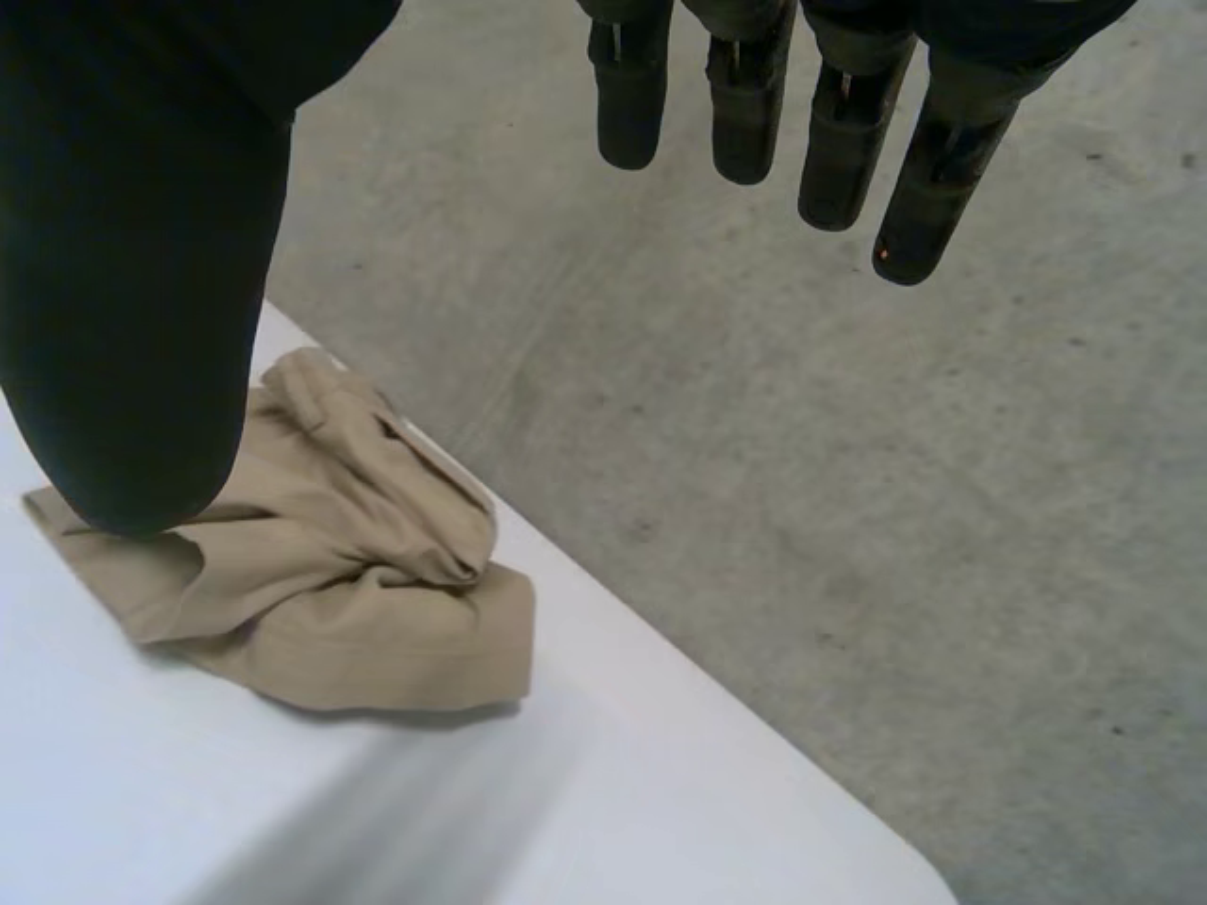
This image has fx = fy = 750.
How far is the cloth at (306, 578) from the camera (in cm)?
45.0
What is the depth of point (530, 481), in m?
0.783
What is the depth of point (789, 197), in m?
0.665
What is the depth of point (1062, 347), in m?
0.614
